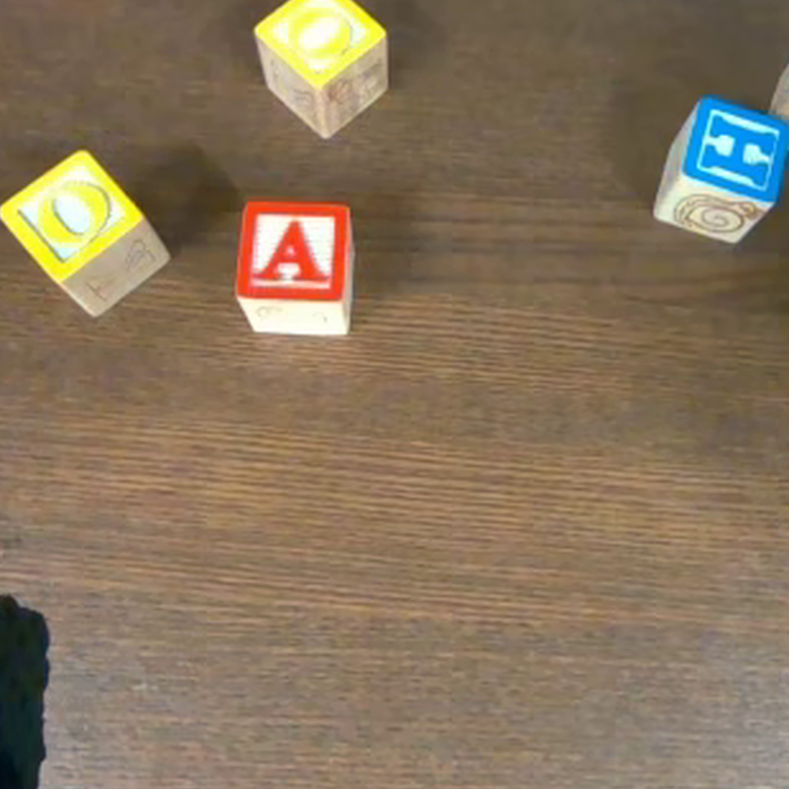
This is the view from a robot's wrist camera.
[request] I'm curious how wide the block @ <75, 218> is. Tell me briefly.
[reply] 4.1 cm wide.
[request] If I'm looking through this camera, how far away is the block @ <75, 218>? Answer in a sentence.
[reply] The block @ <75, 218> sits about 23.5 cm away.
